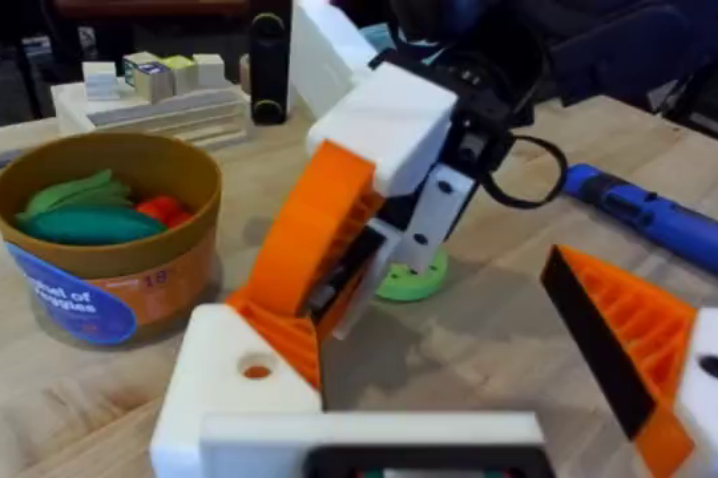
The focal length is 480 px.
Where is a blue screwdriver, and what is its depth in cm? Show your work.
Position in the image: (696, 237)
Edge pixels: (650, 239), (669, 201)
Span in the image = √((669 − 650)² + (239 − 201)²) = 42 px
True span ≈ 4.2 cm
Distance = focal length × true span ÷ span in the image = 480 × 4.2 ÷ 42 = 48.0 cm
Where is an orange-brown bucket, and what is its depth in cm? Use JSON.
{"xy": [116, 291], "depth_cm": 28.7}
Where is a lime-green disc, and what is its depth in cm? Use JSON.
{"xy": [408, 286], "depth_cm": 38.8}
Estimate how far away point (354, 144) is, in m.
0.174
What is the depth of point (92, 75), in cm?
48.1
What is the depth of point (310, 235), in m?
0.154
